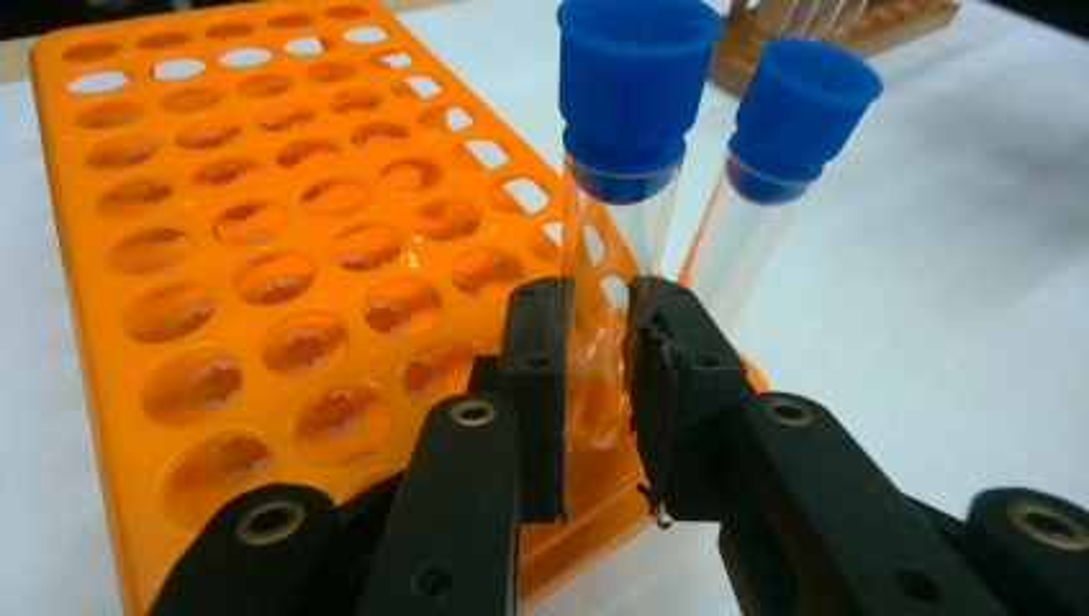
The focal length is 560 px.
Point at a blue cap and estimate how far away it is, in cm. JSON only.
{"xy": [617, 88], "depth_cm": 5.0}
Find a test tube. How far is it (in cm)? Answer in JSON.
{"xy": [815, 88], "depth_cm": 7.3}
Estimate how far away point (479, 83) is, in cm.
29.6
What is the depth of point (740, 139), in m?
0.08
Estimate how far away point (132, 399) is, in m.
0.11
